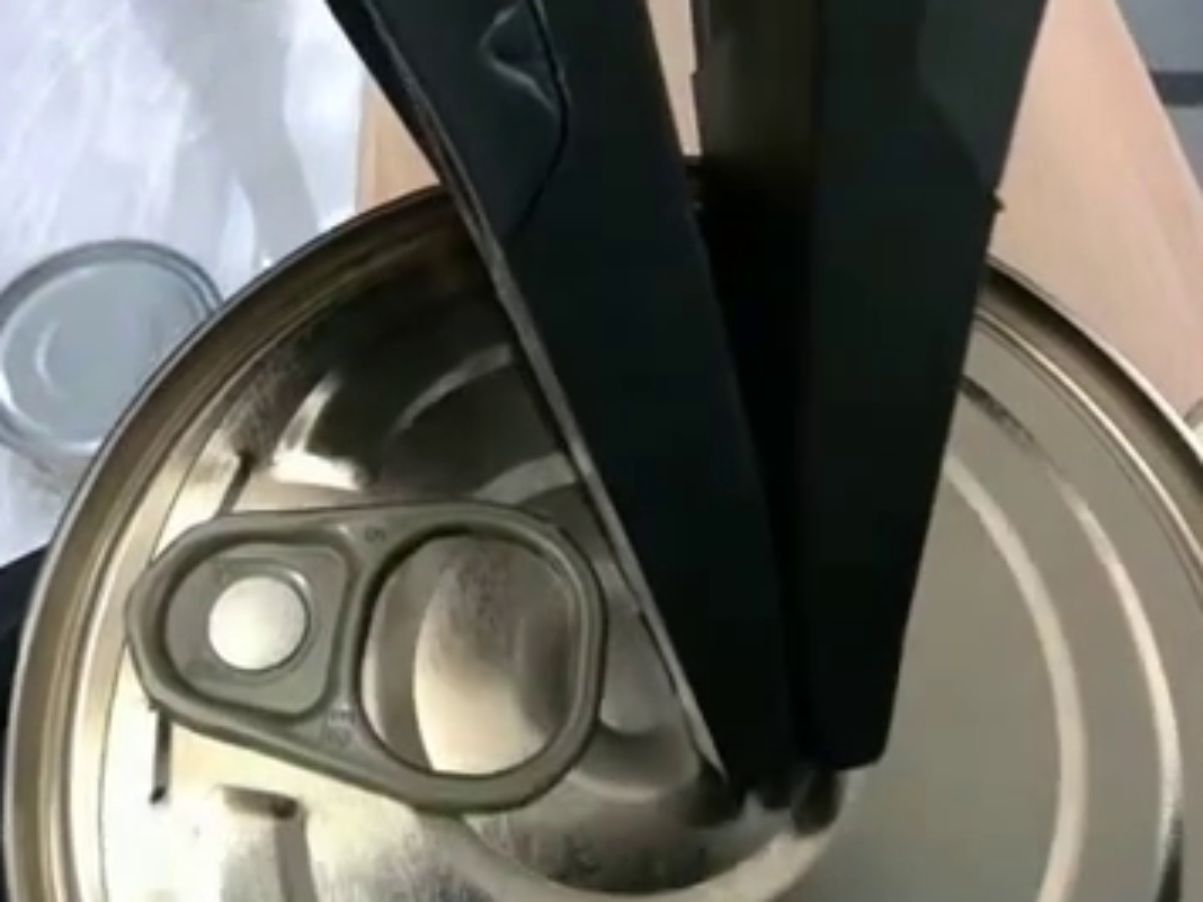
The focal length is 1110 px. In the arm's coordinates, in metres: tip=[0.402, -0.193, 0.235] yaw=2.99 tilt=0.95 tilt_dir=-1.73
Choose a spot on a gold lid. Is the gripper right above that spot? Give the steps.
Gold lid: pixel (349, 434)
Going straight down, the gripper lands at: (646, 545)
Offset right in the picture ≈ -0.028 m
Offset up in the picture ≈ 0.006 m
Picture right, in the arm's axes = (cos(yaw), sin(yaw)) = (cos(2.99), sin(2.99)) = (-0.989, 0.151)
Picture up, in the arm's axes = (-sin(yaw), cos(yaw)) = (-0.151, -0.989)
Move = offset right · picture right + offset up · picture up = -0.028 · (-0.989, 0.151) + 0.006 · (-0.151, -0.989) = (0.027, -0.010) m
Target = tip + move = (0.402, -0.193) + (0.027, -0.010) = (0.429, -0.203) m
Distance to move = √(0.027² + (-0.010)²) = 0.029 m
Lined up (within 0.02 m)? 0.029 ≥ 0.02, so no
